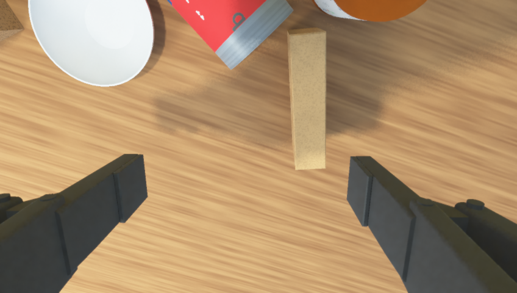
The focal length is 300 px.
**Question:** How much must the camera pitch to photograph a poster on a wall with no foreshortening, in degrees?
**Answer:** Around 65°.

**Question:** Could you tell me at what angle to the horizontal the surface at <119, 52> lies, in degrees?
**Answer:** Around 31°.

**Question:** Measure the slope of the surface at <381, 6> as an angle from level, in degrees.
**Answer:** Around 68°.

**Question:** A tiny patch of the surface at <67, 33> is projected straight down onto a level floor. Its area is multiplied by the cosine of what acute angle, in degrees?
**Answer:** Around 40°.

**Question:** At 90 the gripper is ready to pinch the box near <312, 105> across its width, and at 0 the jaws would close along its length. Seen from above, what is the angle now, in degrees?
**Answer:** Around 85°.

